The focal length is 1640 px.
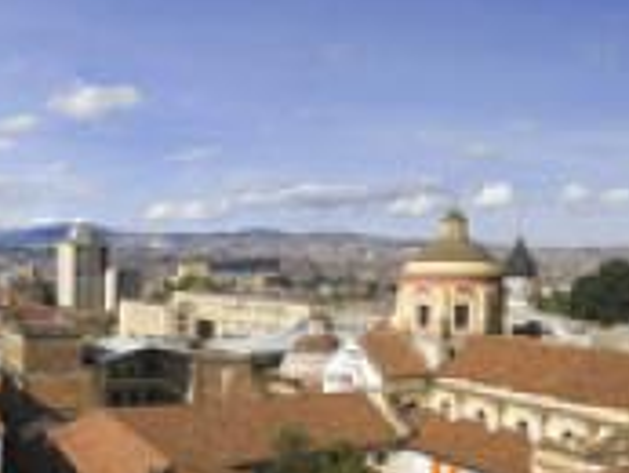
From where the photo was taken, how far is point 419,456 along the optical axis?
42.9 metres

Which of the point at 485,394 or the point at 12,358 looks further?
the point at 12,358

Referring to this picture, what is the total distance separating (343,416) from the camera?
145 ft

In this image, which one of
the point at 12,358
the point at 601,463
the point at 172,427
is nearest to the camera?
the point at 601,463

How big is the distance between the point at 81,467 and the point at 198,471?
3635 mm

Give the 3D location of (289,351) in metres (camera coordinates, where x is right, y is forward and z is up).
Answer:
(-0.77, 61.80, -4.17)

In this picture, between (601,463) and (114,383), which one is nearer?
(601,463)

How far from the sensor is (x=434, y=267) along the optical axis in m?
60.4

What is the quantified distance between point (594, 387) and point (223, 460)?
9354 millimetres

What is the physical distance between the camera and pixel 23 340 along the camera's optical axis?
5622 centimetres

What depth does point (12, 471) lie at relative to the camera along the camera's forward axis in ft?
153

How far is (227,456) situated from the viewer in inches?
1608

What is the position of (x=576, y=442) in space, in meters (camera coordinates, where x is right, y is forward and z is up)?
(6.27, 39.53, -5.00)

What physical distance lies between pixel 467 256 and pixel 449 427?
1595 cm

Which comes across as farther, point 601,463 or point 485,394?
point 485,394

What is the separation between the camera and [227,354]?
205ft

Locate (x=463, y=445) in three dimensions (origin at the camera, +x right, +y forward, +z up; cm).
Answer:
(385, 4287, -542)

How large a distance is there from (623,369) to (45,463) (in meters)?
15.0

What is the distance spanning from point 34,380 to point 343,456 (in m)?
17.4

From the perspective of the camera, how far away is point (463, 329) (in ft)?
199

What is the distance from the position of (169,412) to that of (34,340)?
14.6 m

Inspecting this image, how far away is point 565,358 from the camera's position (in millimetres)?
45571

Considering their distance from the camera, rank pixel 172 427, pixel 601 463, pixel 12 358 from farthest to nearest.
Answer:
pixel 12 358
pixel 172 427
pixel 601 463
